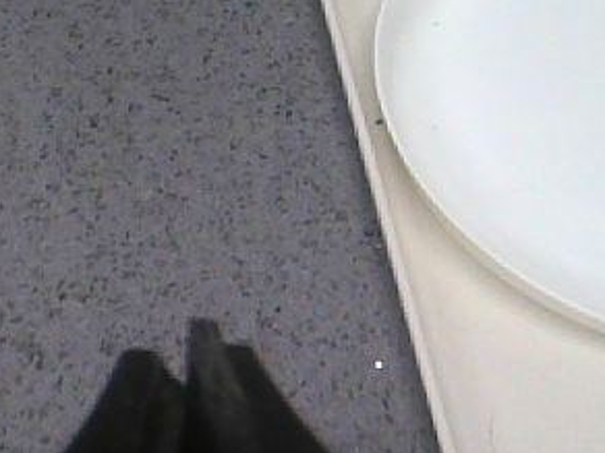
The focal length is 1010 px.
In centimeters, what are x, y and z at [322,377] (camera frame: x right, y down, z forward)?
(0.5, 4.1, 28.2)

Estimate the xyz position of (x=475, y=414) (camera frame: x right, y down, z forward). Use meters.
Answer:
(0.045, 0.050, 0.279)

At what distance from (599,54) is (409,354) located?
12.8cm

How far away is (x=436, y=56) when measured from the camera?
0.34 meters

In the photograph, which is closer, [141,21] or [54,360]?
[54,360]

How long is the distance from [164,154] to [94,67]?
0.04 m

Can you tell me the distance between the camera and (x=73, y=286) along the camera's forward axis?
0.950ft

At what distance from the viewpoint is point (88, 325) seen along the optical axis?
11.16 inches

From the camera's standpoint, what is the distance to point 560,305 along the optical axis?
28.6 centimetres

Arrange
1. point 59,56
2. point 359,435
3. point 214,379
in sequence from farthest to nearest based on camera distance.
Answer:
point 59,56
point 359,435
point 214,379

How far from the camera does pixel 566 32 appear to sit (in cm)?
35.0

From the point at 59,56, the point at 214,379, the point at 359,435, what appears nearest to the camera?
the point at 214,379

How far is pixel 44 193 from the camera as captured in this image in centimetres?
30.5

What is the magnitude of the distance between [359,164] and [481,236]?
47 mm

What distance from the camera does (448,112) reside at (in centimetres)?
32.9

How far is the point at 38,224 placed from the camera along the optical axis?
0.982 ft

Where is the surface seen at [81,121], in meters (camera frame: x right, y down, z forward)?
(-0.071, -0.034, 0.320)

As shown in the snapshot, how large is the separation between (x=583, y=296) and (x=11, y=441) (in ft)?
0.52

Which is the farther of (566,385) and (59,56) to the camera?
(59,56)

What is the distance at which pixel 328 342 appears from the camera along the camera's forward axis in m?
0.29

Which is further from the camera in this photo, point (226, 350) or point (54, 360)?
point (54, 360)

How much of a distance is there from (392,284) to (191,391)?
7.42 inches

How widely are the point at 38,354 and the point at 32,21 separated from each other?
4.93 inches
